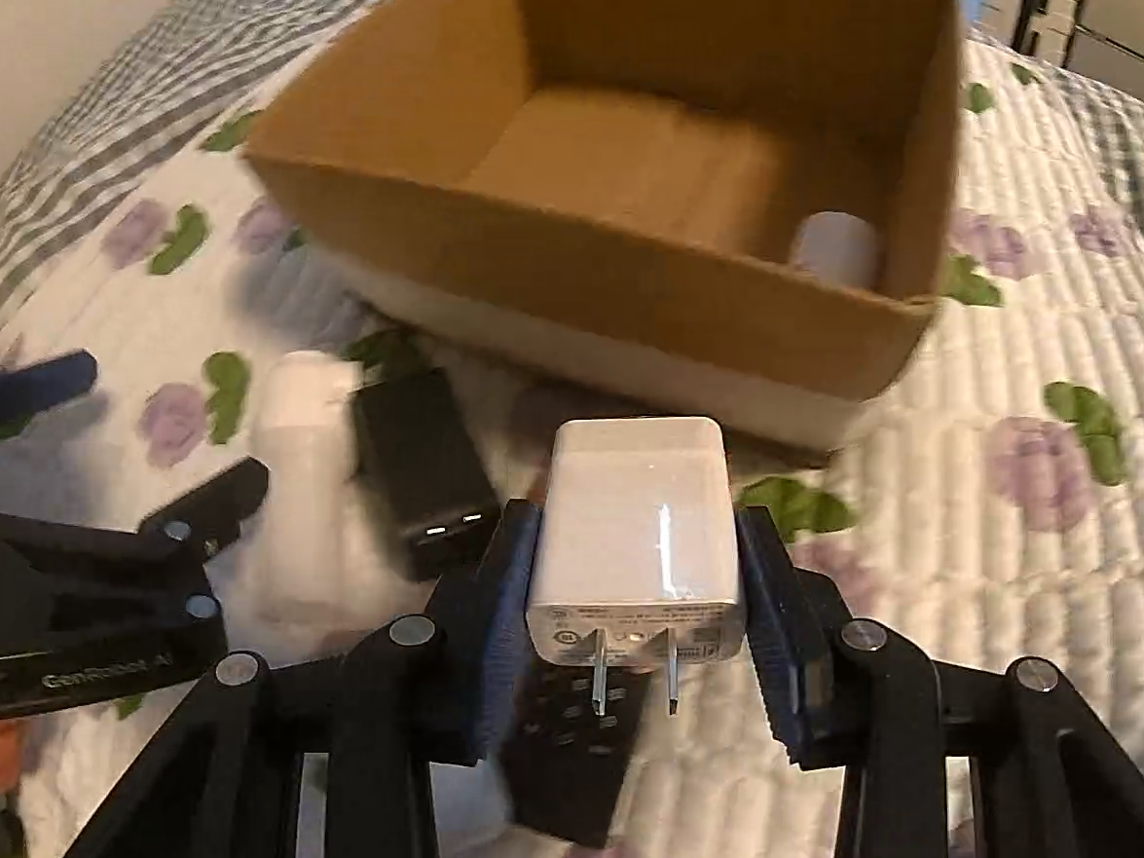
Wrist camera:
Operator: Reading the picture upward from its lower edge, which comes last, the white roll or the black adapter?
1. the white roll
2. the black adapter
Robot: 1
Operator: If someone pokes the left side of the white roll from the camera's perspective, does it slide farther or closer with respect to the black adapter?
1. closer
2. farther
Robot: 2
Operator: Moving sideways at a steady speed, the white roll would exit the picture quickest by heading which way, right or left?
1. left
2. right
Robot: 2
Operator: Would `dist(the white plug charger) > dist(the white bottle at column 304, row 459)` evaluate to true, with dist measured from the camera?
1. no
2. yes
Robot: 1
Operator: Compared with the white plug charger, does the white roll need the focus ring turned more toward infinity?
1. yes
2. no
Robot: 1
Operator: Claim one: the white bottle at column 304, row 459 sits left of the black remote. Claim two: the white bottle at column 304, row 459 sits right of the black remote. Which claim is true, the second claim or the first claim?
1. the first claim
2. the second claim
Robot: 1
